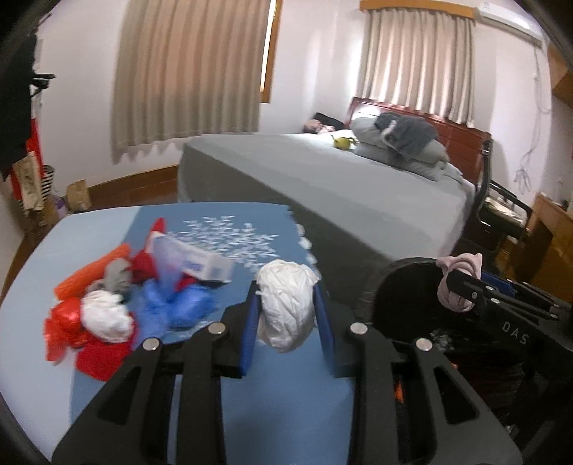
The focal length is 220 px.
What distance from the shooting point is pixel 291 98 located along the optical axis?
240.6 cm

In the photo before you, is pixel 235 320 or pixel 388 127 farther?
pixel 388 127

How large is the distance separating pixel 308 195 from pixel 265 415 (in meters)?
0.632

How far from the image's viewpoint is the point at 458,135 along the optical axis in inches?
60.36

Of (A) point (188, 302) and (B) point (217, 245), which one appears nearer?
(A) point (188, 302)

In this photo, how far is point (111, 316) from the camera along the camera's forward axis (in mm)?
141

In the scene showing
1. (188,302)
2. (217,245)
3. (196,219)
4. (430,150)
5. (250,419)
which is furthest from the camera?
(430,150)

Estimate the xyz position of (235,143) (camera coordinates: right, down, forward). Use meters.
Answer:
(-0.331, -0.572, 1.268)

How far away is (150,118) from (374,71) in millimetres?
2492

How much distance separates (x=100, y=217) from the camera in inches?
13.75

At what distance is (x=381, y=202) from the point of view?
0.673m

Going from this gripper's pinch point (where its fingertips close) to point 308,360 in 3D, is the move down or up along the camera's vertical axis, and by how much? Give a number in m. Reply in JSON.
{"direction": "down", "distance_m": 0.088}

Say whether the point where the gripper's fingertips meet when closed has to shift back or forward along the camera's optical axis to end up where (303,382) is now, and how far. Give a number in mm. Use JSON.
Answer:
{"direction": "forward", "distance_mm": 37}

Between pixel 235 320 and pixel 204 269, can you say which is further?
pixel 204 269

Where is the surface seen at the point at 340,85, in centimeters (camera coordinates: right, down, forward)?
(71.5, -205.9, 246.2)

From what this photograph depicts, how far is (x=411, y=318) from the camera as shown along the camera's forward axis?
310 mm

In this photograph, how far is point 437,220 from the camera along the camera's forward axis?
0.625m

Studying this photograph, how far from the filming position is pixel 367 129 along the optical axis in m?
1.398

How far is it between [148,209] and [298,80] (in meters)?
2.767

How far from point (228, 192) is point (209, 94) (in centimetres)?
137.4

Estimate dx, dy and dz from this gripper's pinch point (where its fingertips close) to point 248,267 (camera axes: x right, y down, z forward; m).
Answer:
(-0.055, 0.010, 0.167)

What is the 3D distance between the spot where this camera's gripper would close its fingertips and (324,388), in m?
0.116

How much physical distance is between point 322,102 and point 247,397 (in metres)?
3.337

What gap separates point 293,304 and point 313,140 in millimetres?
1864

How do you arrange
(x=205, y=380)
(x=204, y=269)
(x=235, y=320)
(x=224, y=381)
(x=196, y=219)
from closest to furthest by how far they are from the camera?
(x=205, y=380) < (x=235, y=320) < (x=224, y=381) < (x=204, y=269) < (x=196, y=219)

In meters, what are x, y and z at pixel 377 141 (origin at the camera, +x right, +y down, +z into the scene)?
(0.628, -0.661, 1.360)

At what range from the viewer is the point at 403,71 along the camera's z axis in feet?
5.592
